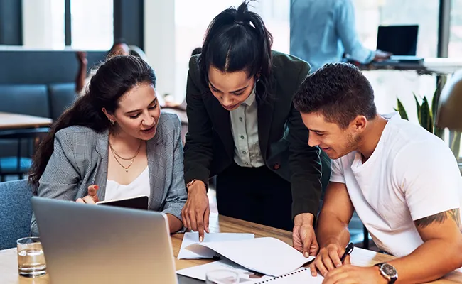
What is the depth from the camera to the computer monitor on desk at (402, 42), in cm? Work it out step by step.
Opposite edges: (376, 44), (416, 44)
Real size parallel to the image plane ≈ 26.7 cm
Size in the image = 416 - 376 = 40 px
Focal length ≈ 660 px
Depth = focal length * real size / size in the image = 660 * 26.7 / 40 = 440.6 cm
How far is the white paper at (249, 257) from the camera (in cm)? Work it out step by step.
Opposite edges: (186, 248), (313, 257)
Real size parallel to the image plane ≈ 30.5 cm
Size in the image = sqrt((313 - 186)^2 + (257 - 248)^2) = 127 px
Depth = focal length * real size / size in the image = 660 * 30.5 / 127 = 158.5 cm
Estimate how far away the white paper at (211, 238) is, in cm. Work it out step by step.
Opposite edges: (182, 237), (254, 237)
Real size parallel to the image plane ≈ 19.1 cm
Size in the image = 254 - 182 = 72 px
Depth = focal length * real size / size in the image = 660 * 19.1 / 72 = 175.1 cm
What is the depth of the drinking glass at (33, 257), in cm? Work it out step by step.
Opposite edges: (31, 236), (31, 277)
Real size parallel to the image plane ≈ 9.4 cm
Size in the image = 277 - 236 = 41 px
Depth = focal length * real size / size in the image = 660 * 9.4 / 41 = 151.3 cm
